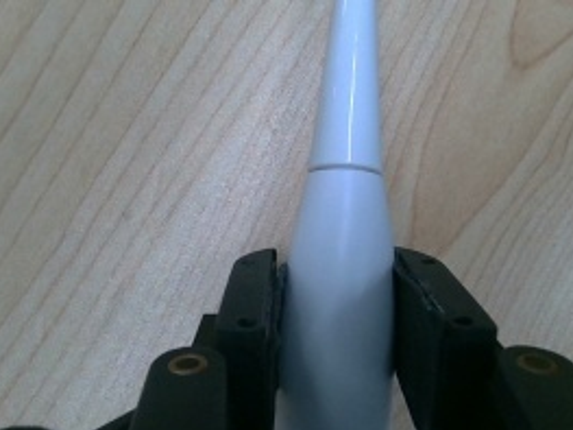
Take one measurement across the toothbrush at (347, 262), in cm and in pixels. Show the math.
Actual size ≈ 1.9 cm
Edge pixels: (288, 260), (390, 265)
Size in the image = √((390 − 288)² + (265 − 260)²) = 102 px
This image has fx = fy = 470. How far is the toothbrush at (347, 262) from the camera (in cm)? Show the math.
Depth = focal length × actual size ÷ size in the image = 470 × 1.9 ÷ 102 = 8.8 cm
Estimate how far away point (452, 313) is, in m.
0.073
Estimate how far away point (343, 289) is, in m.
0.085
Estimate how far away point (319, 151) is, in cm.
9.0
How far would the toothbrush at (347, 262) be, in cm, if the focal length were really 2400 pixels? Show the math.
Depth = focal length × actual size ÷ size in the image = 2400 × 1.9 ÷ 102 = 44.7 cm
